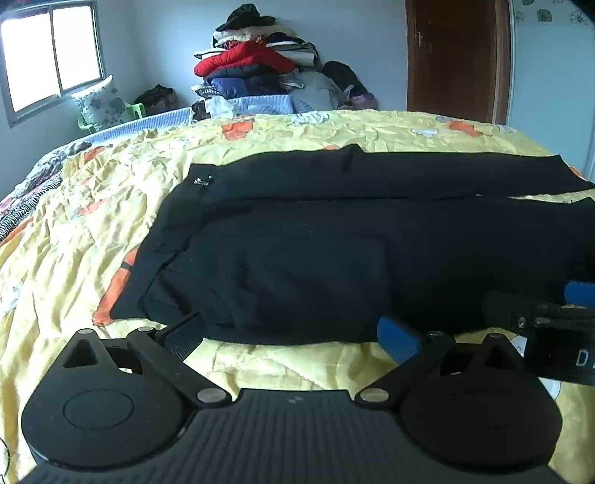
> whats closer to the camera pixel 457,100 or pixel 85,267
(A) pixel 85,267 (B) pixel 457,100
A
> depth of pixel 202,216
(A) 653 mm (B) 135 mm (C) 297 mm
C
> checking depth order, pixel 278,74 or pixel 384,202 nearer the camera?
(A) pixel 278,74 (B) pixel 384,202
B
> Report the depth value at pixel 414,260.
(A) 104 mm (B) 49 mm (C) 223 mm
C
